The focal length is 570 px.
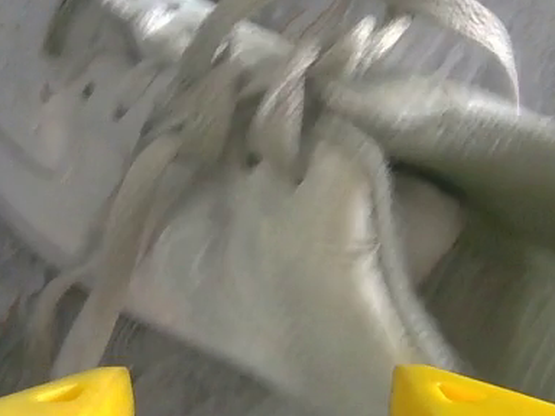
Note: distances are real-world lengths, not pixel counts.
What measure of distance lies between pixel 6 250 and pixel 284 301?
14.1 cm

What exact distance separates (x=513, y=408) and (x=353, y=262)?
0.04m

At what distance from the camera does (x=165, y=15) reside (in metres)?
0.15

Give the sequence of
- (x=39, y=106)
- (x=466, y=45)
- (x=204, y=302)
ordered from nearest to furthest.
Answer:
(x=204, y=302) → (x=39, y=106) → (x=466, y=45)

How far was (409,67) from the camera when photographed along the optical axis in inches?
8.54

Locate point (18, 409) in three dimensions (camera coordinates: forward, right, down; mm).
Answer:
(74, -34, 27)

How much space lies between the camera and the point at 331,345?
0.371ft

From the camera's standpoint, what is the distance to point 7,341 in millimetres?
203

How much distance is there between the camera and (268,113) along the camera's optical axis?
110 millimetres

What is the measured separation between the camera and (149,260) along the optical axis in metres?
0.14

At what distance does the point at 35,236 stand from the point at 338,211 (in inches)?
4.61

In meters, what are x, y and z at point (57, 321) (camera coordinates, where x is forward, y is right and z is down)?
(0.204, -0.080, 0.041)

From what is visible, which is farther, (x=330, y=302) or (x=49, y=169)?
(x=49, y=169)

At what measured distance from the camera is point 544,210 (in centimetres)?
11.8

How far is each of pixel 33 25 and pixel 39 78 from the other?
0.059 feet

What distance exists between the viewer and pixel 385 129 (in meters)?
0.10

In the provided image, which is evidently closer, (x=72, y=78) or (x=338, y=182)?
(x=338, y=182)

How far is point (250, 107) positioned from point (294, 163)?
0.054 ft

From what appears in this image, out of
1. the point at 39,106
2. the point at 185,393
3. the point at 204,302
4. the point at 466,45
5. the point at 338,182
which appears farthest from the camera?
the point at 466,45

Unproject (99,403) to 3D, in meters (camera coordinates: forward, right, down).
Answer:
(0.078, -0.025, 0.027)

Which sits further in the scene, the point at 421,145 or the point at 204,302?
the point at 204,302

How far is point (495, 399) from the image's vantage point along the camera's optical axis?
78 mm

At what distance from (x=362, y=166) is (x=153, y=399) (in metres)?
0.13
